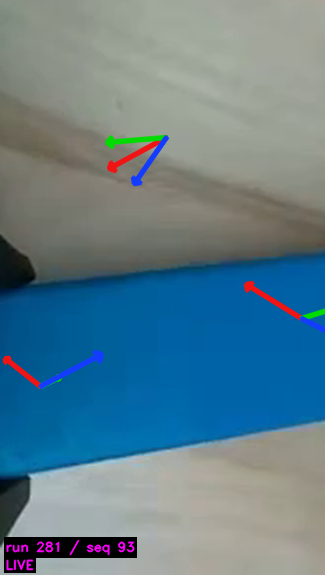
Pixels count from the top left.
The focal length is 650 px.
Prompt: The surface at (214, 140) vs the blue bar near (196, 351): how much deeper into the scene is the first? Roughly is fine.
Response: 2 cm

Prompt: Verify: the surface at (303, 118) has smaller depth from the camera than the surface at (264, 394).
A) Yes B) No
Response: B

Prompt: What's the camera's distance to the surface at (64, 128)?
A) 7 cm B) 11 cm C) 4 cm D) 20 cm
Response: B

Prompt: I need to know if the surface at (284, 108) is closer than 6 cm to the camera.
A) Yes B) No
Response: B

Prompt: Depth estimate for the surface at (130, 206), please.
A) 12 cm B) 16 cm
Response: A

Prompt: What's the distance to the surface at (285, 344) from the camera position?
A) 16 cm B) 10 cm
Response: B

